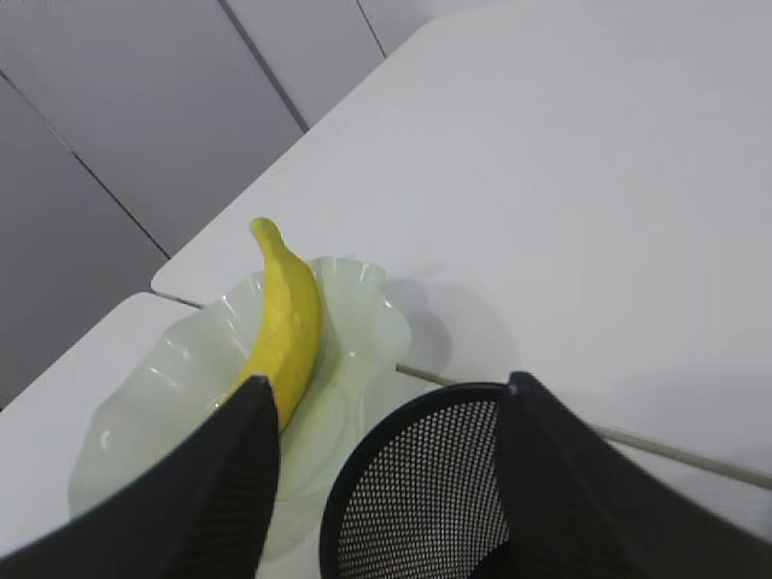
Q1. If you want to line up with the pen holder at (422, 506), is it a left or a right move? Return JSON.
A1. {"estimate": "right"}

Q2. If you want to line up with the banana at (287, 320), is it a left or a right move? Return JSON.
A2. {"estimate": "left"}

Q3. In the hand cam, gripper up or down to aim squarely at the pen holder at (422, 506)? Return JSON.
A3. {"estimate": "down"}

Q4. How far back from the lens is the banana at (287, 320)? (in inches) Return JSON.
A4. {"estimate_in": 15.1}

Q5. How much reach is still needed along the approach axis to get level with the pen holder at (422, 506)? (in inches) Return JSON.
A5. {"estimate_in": 2.2}

